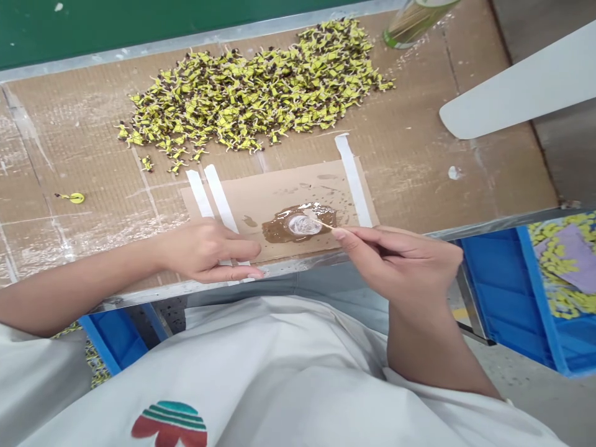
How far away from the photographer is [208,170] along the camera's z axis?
0.23 metres

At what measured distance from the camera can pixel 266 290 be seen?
392 mm

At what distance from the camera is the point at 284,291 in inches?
15.78

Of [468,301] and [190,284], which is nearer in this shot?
[190,284]

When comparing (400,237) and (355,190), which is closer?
(400,237)

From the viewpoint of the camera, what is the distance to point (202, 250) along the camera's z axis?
6.55 inches

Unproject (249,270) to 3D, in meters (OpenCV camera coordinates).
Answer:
(-0.046, 0.061, 0.184)

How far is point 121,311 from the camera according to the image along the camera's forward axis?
37.9cm

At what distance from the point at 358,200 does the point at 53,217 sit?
0.41m

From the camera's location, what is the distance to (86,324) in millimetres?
262

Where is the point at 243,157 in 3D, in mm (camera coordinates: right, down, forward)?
(-71, -116, 249)

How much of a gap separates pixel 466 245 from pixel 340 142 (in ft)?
1.88

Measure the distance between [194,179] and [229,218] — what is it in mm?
84

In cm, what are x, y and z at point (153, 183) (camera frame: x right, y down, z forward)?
(-18.5, -7.1, 21.1)

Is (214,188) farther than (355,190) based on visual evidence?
No

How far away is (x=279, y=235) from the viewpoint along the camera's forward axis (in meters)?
0.26

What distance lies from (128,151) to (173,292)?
0.26m

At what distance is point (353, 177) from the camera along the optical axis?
0.965 feet

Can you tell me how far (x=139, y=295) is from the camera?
0.692 ft

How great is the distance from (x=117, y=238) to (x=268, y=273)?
0.700 ft

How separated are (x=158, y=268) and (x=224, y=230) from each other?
3.70 inches
